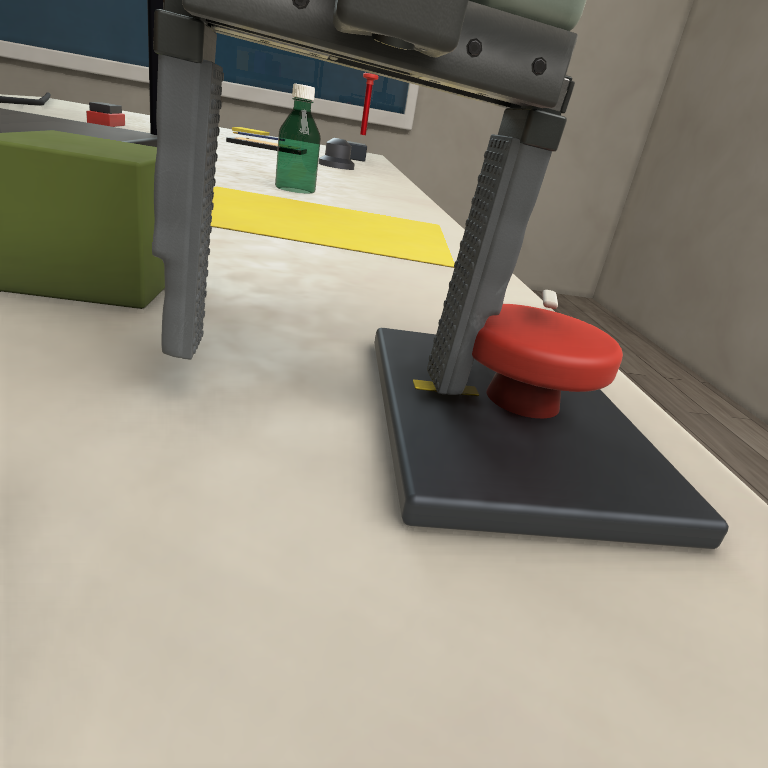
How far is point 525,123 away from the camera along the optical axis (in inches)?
7.02

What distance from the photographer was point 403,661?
126 mm

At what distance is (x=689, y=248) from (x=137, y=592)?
340.5 centimetres

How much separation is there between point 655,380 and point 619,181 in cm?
167.3

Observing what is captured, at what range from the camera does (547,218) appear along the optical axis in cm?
366.1

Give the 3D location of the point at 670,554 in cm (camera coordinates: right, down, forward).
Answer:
(9.4, 5.6, 17.8)

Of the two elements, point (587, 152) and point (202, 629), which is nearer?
point (202, 629)

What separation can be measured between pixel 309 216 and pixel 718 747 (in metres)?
0.594

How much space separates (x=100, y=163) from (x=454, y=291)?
18.3cm

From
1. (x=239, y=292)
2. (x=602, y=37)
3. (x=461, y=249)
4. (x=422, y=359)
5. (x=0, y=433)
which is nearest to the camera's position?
(x=0, y=433)

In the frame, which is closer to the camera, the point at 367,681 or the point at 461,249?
the point at 367,681

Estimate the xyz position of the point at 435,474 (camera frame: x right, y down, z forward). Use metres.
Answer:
(0.017, 0.029, 0.176)

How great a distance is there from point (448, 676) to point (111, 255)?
257 millimetres

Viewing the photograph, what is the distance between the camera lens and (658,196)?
328.7 cm

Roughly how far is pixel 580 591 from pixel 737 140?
10.858 ft

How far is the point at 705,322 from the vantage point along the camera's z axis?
2.771m

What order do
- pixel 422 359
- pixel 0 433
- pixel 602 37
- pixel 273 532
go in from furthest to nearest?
pixel 602 37
pixel 422 359
pixel 0 433
pixel 273 532

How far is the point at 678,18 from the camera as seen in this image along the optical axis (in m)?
3.197

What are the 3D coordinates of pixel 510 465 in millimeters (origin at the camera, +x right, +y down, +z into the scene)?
(44, 28, 188)

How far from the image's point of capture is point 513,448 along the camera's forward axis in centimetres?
19.9

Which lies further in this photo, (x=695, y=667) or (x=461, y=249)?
(x=461, y=249)

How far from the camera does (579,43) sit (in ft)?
10.551

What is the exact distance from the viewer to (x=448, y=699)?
119 mm
